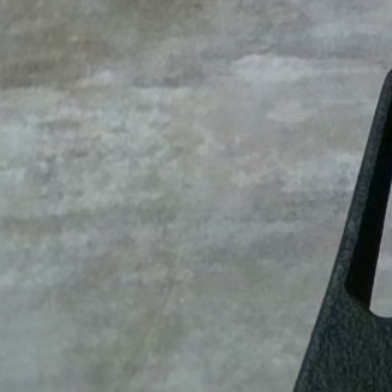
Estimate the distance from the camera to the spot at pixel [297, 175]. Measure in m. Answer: 1.30 meters
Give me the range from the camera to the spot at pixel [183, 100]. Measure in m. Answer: 1.45 meters
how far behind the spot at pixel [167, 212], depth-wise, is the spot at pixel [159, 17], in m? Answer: 0.27 meters
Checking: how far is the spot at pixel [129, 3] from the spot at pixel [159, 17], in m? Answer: 0.09 meters
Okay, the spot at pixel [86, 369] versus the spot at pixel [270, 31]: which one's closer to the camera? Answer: the spot at pixel [86, 369]
